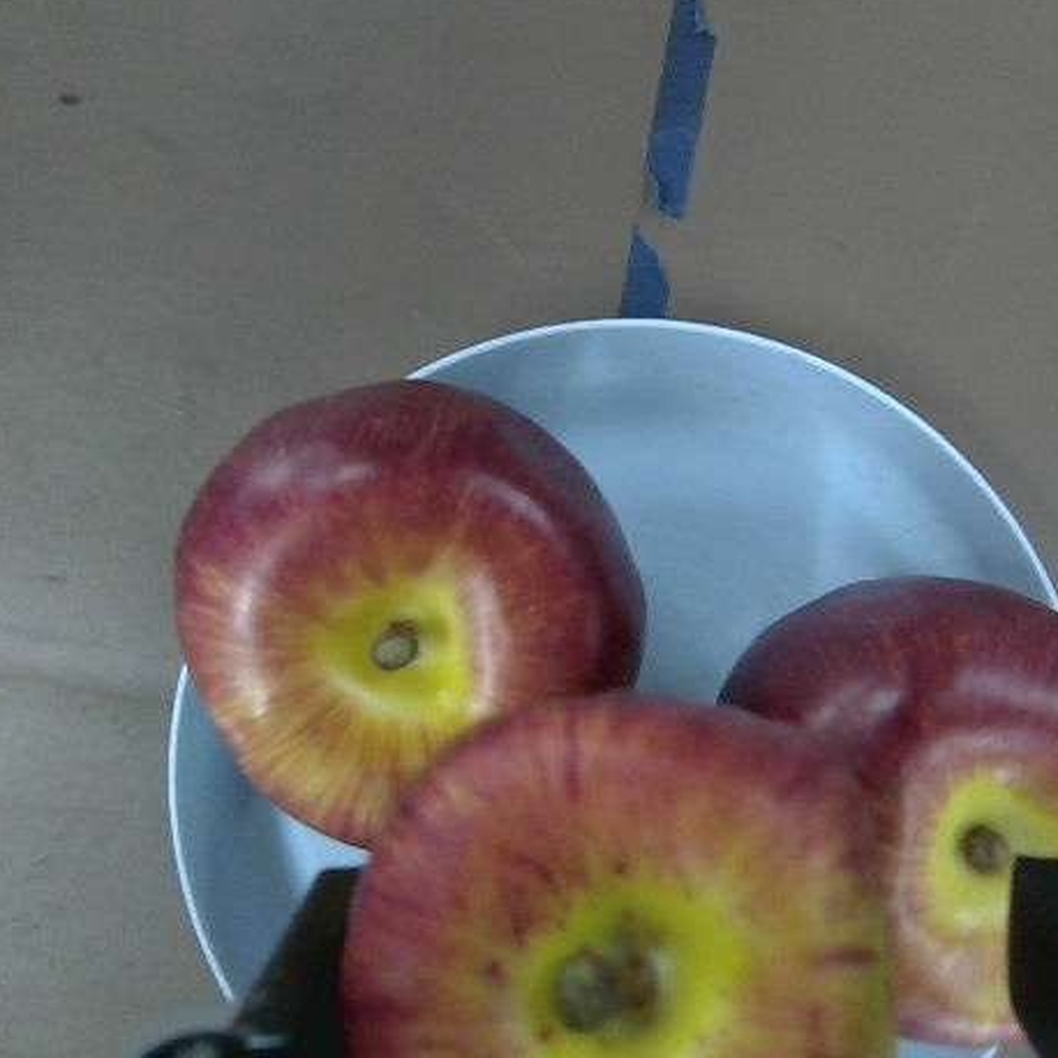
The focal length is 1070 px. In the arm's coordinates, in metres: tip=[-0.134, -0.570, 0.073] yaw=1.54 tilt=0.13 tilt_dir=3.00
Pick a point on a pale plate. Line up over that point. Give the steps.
Pale plate: pixel (765, 479)
Going straight down, the gripper lands at: (662, 784)
Gap right in the image ≈ 0.023 m
Gap up in the image ≈ 0.064 m
Image right, in the arm's axes = (cos(yaw), sin(yaw)) = (cos(1.54), sin(1.54)) = (0.031, 1.000)
Image up, in the arm's axes = (-sin(yaw), cos(yaw)) = (-1.000, 0.031)
Move = gap right * image right + gap up * image up = 0.023 * (0.031, 1.000) + 0.064 * (-1.000, 0.031) = (-0.063, 0.025) m
New position = tip + move = (-0.134, -0.570) + (-0.063, 0.025) = (-0.197, -0.545) m
Length of the move = sqrt((-0.063)^2 + 0.025^2) = 0.068 m
Lined up before moving (within 0.02 m)? 0.068 >= 0.02, so no
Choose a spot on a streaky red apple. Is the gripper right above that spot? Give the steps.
Streaky red apple: pixel (405, 567)
Going straight down, the gripper lands at: (662, 784)
Gap right in the image ≈ -0.040 m
Gap up in the image ≈ 0.050 m
Image right, in the arm's axes = (cos(yaw), sin(yaw)) = (cos(1.54), sin(1.54)) = (0.031, 1.000)
Image up, in the arm's axes = (-sin(yaw), cos(yaw)) = (-1.000, 0.031)
Move = gap right * image right + gap up * image up = -0.040 * (0.031, 1.000) + 0.050 * (-1.000, 0.031) = (-0.051, -0.038) m
New position = tip + move = (-0.134, -0.570) + (-0.051, -0.038) = (-0.185, -0.608) m
Length of the move = sqrt((-0.051)^2 + (-0.038)^2) = 0.064 m
Lined up (within 0.02 m)? 0.064 >= 0.02, so no
